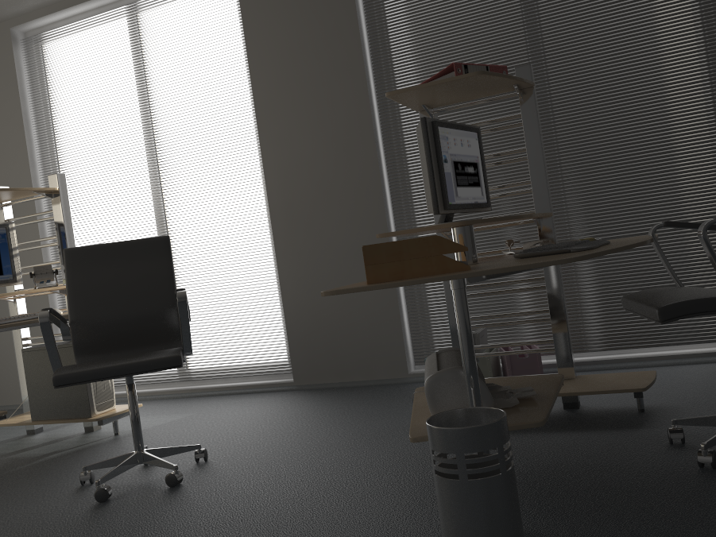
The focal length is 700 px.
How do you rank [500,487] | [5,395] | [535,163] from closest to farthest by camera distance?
1. [500,487]
2. [535,163]
3. [5,395]

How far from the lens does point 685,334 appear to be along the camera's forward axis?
386cm

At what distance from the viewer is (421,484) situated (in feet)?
8.09

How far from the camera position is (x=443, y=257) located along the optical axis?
2.08m

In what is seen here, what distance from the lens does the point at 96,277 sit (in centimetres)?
323

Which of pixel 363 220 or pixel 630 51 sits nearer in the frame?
pixel 630 51

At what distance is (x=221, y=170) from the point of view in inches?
196

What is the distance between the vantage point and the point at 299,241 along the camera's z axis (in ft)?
15.0

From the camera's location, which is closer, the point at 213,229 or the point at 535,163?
the point at 535,163

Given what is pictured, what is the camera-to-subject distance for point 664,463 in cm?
235

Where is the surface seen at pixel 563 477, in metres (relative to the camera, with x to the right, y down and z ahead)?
(0.68, 0.69, 2.34)

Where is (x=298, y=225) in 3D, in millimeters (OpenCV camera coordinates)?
(-388, -282, 4573)

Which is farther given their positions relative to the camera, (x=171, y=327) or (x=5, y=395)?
(x=5, y=395)

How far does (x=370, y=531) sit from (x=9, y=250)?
118 inches

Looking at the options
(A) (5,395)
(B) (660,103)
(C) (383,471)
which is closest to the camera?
(C) (383,471)

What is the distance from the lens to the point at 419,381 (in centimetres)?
432

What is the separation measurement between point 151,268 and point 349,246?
1.49 meters

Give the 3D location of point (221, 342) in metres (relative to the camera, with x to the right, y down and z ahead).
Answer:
(-0.98, 0.53, 5.07)

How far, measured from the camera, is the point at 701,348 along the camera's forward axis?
3.89 m

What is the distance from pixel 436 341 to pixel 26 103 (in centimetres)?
367

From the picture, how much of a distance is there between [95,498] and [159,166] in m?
2.94

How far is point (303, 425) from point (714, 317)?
2.26 metres

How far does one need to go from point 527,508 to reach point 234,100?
3.48 metres
